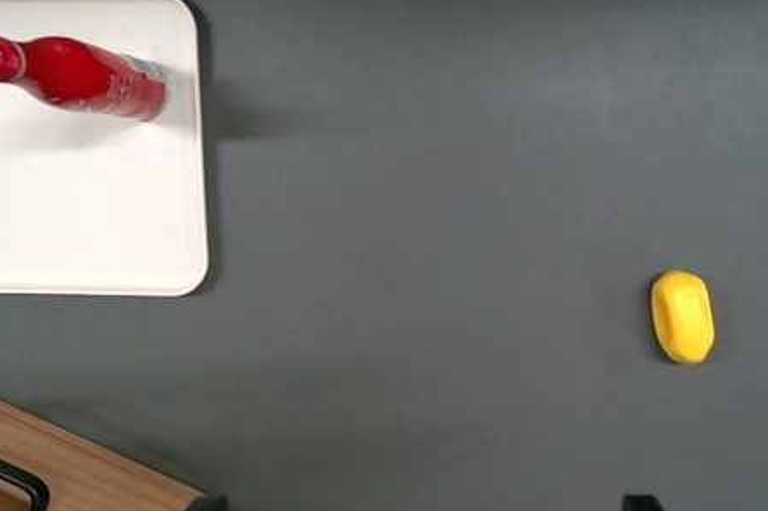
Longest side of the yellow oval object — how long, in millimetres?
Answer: Approx. 79 millimetres
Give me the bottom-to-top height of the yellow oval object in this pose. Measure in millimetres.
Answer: Approx. 47 millimetres
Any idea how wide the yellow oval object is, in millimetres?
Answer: Approx. 48 millimetres
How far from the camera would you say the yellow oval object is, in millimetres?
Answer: Approx. 553 millimetres
